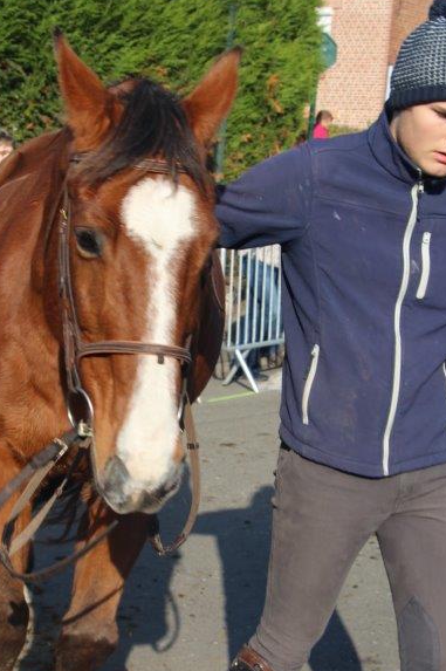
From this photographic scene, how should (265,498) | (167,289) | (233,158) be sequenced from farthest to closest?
(233,158) > (265,498) > (167,289)

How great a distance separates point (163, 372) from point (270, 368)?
8507mm

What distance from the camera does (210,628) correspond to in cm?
486

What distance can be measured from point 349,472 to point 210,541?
128 inches

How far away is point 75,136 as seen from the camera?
2.95 metres

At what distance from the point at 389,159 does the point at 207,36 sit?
1007 cm

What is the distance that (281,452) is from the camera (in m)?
3.08

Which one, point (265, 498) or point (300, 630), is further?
point (265, 498)

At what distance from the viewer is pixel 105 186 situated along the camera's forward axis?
276 centimetres

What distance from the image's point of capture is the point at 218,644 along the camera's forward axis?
185 inches

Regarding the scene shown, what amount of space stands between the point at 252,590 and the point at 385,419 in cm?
263

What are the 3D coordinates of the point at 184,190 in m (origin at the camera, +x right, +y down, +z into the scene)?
(-0.09, -0.34, 2.74)

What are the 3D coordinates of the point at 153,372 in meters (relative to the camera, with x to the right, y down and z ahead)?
(-0.15, 0.08, 2.61)

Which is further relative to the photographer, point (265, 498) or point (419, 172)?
point (265, 498)

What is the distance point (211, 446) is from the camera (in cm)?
796

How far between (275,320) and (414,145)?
25.4 ft

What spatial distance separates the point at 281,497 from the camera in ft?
9.84

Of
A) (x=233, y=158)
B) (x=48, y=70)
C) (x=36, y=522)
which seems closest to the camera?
(x=36, y=522)

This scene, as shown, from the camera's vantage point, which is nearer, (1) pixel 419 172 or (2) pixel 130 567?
(1) pixel 419 172

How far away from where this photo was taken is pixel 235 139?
1343 centimetres

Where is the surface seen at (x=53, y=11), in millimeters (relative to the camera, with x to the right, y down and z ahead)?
(-1512, -2885, 10527)

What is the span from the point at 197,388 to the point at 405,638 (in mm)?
1122

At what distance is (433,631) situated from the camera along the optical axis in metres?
2.84
